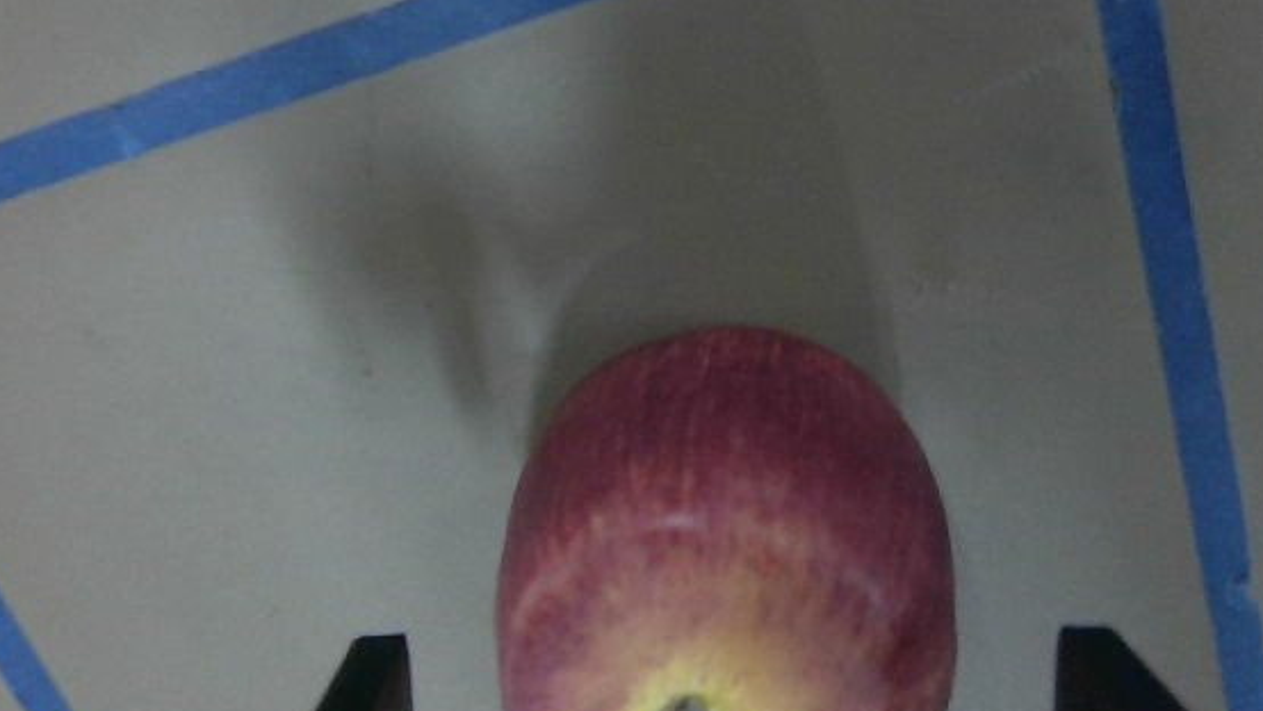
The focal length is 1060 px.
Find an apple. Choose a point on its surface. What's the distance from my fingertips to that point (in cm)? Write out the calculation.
Where the fingertips would meet: at (726, 654), depth ≈ 16.0 cm
Apple: at (726, 579), depth ≈ 13.7 cm
Forward = object depth - fingertip depth = 13.7 - 16.0 = -2.3 cm
Right of the fingertips ≈ -0.2 cm
Down from the fingertips ≈ -1.8 cm
Distance = sqrt(forward^2 + right^2 + down^2) = sqrt((-2.3)^2 + (-0.2)^2 + (-1.8)^2) = 2.9 cm
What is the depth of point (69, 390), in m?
0.18
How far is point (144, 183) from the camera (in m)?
0.17
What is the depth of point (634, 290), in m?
0.18
